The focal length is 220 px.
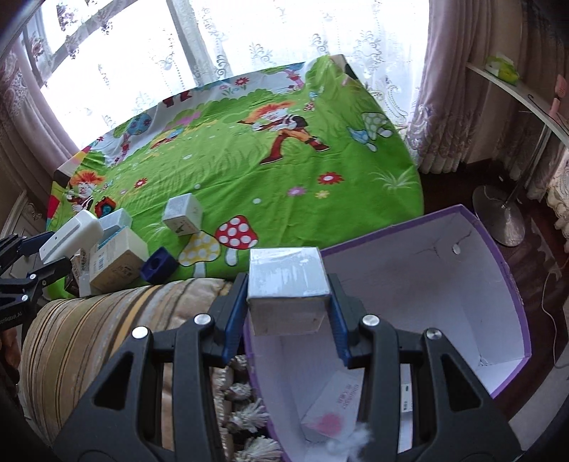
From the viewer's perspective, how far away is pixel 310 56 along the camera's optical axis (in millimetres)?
591

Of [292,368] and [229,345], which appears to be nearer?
[229,345]

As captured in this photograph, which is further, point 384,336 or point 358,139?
point 358,139

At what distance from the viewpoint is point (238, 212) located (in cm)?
29.6

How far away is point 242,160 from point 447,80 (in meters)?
0.812

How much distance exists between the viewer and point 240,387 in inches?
5.77

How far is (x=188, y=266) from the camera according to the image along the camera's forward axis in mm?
257

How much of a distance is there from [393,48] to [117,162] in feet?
3.500

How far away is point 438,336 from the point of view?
61mm

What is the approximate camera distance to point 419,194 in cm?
25.9

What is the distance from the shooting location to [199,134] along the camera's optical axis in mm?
476

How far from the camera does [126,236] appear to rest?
240 millimetres

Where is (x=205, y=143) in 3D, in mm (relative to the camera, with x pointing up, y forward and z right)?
(170, 436, -180)

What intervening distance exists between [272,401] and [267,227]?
204mm

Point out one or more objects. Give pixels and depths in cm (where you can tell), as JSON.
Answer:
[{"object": "small grey-white box", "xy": [286, 284], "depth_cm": 10.1}, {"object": "open purple storage box", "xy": [445, 284], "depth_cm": 27.2}, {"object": "dark blue block", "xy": [158, 269], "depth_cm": 23.2}, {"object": "white cube box", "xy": [183, 214], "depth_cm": 25.7}, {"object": "pink-marked carton", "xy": [331, 408]}]

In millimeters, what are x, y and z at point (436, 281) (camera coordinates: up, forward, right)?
(-96, 279, 236)

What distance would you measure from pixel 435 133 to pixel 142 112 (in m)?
1.171

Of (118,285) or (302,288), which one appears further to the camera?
(118,285)
